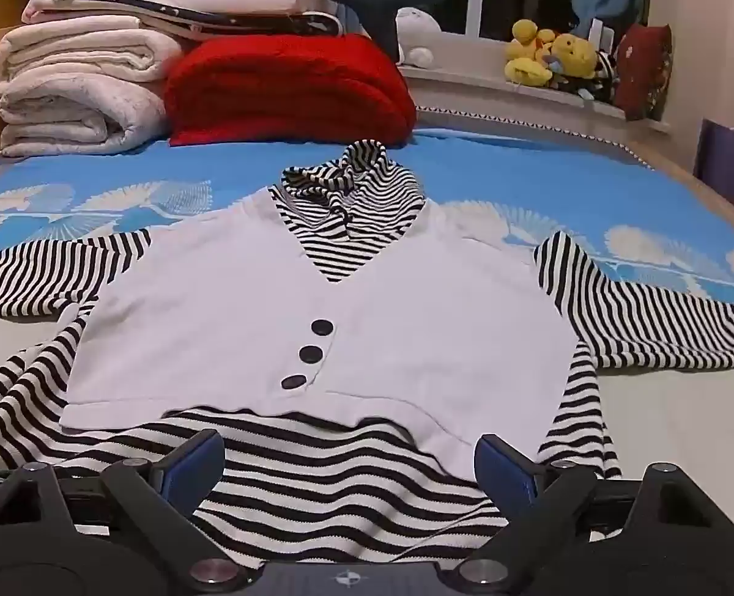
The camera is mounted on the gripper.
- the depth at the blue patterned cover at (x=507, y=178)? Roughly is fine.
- ~0.88 m.
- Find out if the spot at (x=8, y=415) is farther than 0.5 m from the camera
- No.
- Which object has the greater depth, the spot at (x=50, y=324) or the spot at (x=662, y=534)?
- The spot at (x=50, y=324).
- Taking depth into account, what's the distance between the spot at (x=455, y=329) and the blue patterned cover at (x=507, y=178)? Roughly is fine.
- ~0.56 m.
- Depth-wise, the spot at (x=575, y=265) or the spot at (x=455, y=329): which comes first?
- The spot at (x=455, y=329).
